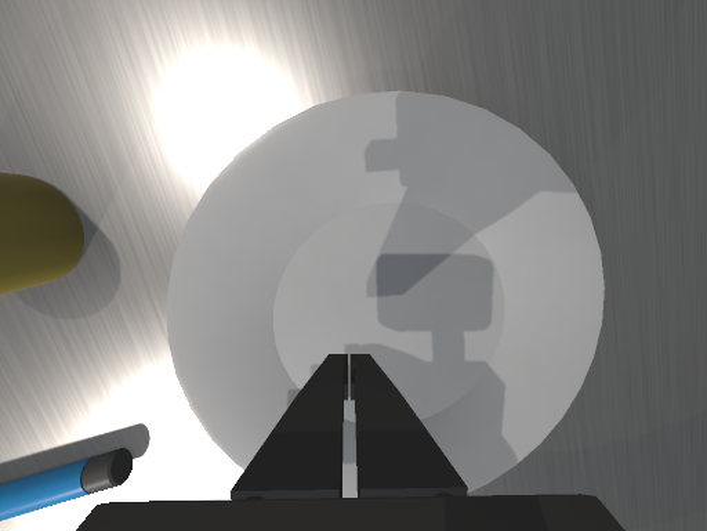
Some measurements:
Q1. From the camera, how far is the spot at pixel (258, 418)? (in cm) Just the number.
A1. 15.4

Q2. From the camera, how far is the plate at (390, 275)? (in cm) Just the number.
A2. 15.3

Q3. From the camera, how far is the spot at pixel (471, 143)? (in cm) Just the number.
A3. 13.6

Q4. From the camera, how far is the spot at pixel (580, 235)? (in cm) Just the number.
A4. 14.6

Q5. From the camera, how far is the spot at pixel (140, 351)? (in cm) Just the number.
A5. 15.5

